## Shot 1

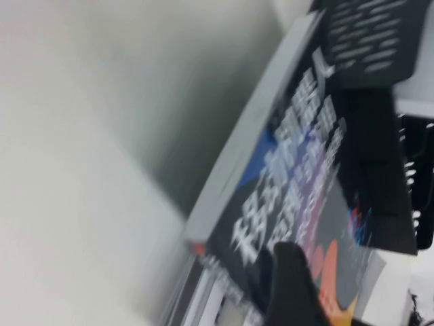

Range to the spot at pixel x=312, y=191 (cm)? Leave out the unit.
25.1
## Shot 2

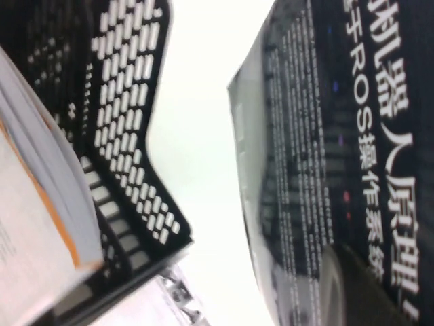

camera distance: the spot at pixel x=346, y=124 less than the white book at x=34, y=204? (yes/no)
Yes
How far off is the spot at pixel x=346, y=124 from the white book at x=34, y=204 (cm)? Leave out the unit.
17.8
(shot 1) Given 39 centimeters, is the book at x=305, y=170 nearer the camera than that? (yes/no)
Yes
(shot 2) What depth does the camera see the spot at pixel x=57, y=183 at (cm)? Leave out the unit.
22.5
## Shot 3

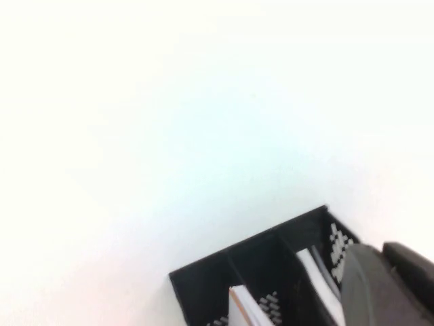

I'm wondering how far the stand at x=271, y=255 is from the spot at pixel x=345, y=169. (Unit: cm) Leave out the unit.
17.0
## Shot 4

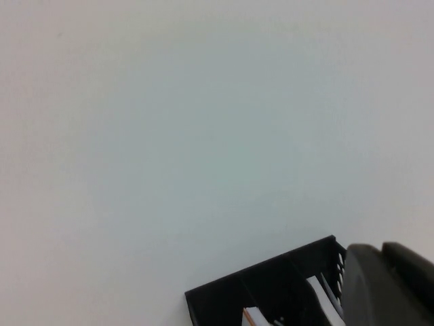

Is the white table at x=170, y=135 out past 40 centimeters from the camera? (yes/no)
Yes
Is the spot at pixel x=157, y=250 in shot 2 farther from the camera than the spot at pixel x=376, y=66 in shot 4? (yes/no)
No
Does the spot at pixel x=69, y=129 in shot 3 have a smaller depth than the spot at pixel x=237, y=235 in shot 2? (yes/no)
Yes
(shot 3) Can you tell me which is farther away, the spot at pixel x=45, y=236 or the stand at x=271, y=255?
stand at x=271, y=255
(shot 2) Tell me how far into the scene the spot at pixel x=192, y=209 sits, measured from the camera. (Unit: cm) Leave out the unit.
62.9
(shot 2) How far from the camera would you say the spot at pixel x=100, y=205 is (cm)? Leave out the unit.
51.2
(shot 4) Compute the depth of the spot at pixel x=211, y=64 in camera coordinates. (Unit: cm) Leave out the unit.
50.8
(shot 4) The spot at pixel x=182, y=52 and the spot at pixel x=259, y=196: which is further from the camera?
spot at pixel x=259, y=196
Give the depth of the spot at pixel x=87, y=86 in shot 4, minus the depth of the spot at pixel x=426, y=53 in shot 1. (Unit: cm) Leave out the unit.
15.7
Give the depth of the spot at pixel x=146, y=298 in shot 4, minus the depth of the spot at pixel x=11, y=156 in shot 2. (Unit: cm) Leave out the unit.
36.3
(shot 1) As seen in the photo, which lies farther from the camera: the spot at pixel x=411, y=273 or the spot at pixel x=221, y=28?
spot at pixel x=411, y=273
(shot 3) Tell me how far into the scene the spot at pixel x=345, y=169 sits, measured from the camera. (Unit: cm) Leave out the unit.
61.3
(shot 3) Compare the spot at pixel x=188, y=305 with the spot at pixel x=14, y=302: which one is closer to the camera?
spot at pixel x=14, y=302
